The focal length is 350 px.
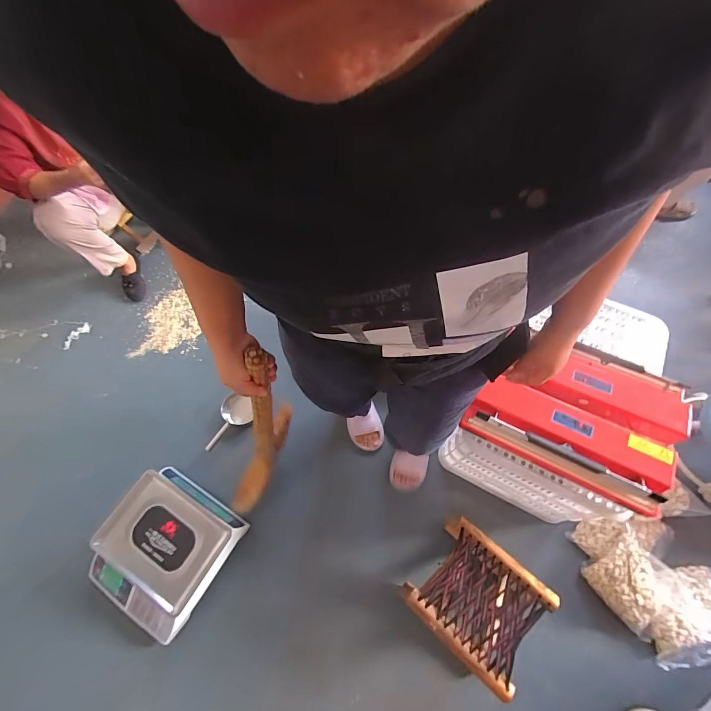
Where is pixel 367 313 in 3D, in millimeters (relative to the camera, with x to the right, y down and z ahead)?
(8, -28, 237)

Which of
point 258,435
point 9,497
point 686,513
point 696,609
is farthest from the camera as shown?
point 9,497

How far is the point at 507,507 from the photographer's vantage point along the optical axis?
116.0cm

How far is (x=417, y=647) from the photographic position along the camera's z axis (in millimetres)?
1006

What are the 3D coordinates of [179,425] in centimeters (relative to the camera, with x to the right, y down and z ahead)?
(-62.6, 24.9, 126.5)

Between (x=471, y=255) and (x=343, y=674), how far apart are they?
122.0 centimetres

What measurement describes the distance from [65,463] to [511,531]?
1.709 meters

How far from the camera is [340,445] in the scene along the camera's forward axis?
121.6cm

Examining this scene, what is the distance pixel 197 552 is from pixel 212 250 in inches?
41.33

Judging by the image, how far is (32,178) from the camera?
1.118 m

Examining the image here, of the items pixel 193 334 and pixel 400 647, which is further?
pixel 193 334

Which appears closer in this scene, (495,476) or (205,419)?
(495,476)

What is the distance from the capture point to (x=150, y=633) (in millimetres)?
964

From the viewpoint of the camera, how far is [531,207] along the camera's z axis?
0.190 meters

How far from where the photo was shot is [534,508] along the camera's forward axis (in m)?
1.085

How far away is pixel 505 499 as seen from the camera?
45.31 inches

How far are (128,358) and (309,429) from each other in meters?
0.776

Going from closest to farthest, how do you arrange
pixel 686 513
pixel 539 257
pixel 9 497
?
pixel 539 257 < pixel 686 513 < pixel 9 497

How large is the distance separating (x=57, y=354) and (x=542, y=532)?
1884 millimetres

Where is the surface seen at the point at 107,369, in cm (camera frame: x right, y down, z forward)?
(-95.6, 5.3, 136.7)

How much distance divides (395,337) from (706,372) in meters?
1.968

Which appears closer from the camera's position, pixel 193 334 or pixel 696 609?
pixel 696 609

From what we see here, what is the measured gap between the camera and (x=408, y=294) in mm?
226
